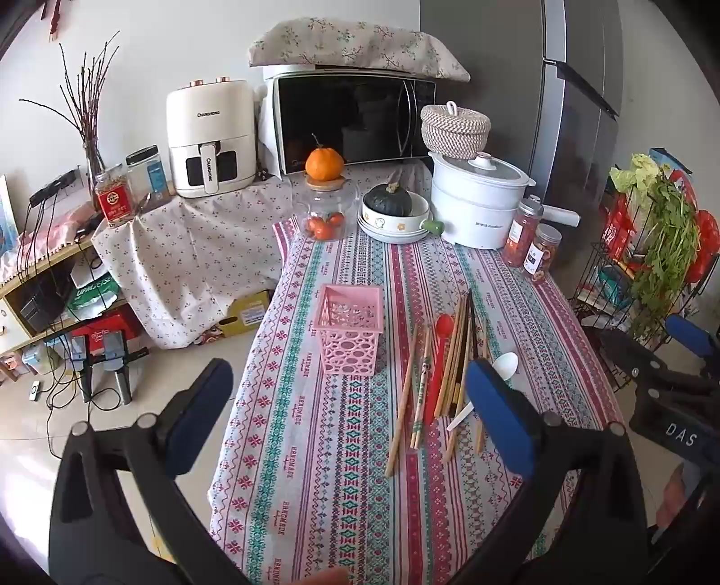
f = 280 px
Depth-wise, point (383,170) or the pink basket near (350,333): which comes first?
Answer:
the pink basket near (350,333)
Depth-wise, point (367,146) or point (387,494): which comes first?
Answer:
point (387,494)
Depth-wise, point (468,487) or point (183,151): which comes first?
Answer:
point (468,487)
